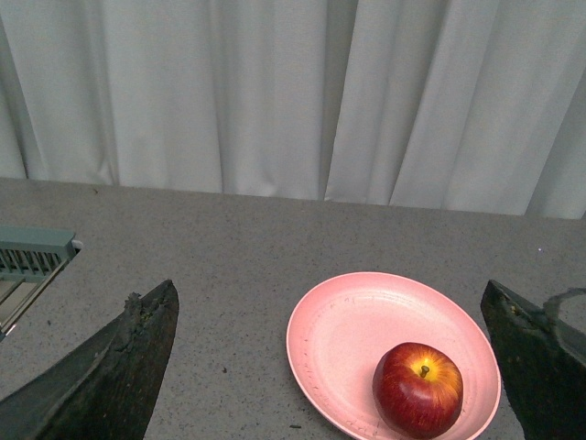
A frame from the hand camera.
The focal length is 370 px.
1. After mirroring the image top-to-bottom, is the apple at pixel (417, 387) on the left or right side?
right
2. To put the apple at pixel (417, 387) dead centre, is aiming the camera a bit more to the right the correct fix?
yes
